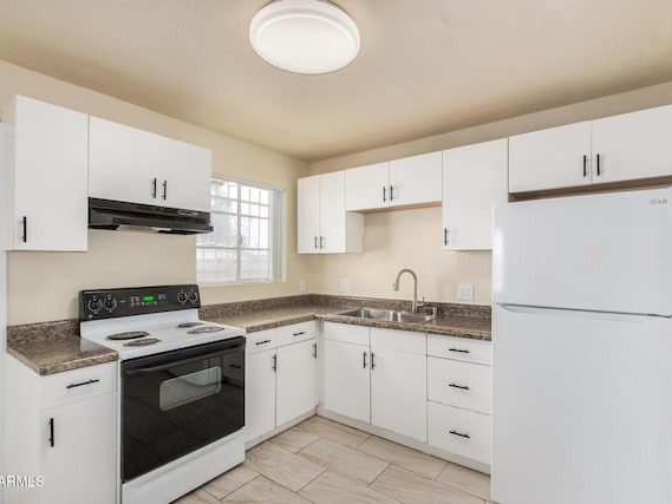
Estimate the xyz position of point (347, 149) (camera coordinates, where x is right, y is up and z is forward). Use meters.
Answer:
(0.12, 1.01, 3.55)

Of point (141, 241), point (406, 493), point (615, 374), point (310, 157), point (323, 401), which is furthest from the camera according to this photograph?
point (310, 157)

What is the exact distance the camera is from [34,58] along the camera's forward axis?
6.46 feet

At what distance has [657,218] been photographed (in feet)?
5.31

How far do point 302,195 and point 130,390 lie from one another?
2.32 metres

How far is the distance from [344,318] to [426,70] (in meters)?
1.87

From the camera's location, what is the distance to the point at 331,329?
3.04 meters

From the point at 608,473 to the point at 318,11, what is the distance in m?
2.43

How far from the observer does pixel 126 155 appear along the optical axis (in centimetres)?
219

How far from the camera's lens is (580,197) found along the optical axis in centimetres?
179

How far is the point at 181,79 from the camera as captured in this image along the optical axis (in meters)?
2.18

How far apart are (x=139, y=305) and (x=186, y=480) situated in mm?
1123

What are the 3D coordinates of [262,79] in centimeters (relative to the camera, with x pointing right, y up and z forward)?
(-44, 103, 217)

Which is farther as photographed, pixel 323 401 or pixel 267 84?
pixel 323 401

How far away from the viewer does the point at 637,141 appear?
79.5 inches

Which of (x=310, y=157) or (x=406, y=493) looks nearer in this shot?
(x=406, y=493)

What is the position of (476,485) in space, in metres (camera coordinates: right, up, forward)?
(0.86, -1.43, 2.20)

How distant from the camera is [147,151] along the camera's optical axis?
2.28 m

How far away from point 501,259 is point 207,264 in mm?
2259

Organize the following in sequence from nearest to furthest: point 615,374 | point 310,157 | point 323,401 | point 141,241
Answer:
point 615,374 < point 141,241 < point 323,401 < point 310,157

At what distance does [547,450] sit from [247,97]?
2686 mm

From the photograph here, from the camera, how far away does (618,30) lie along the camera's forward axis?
169 cm
